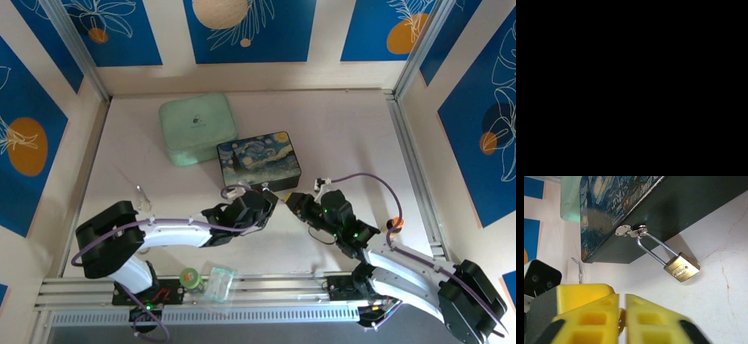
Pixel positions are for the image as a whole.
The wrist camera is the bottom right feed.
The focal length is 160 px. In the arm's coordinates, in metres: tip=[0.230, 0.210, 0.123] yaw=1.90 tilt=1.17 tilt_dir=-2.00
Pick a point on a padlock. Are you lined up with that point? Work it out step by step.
Padlock: at (682, 266)
Going straight down, the gripper lands at: (729, 294)
Offset right in the picture: about -0.033 m
Offset up in the picture: about 0.026 m
Picture right, in the arm's axes = (cos(yaw), sin(yaw)) = (cos(1.90), sin(1.90)) = (-0.323, 0.946)
Picture up, in the arm's axes = (-sin(yaw), cos(yaw)) = (-0.946, -0.323)
Move = offset right * picture right + offset up * picture up = -0.033 * (-0.323, 0.946) + 0.026 * (-0.946, -0.323) = (-0.014, -0.040) m
New position = tip + move = (0.230, 0.210) + (-0.014, -0.040) = (0.216, 0.170) m
Distance to move = sqrt((-0.014)^2 + (-0.040)^2) = 0.042 m
Lined up (within 0.02 m)? 0.042 >= 0.02, so no
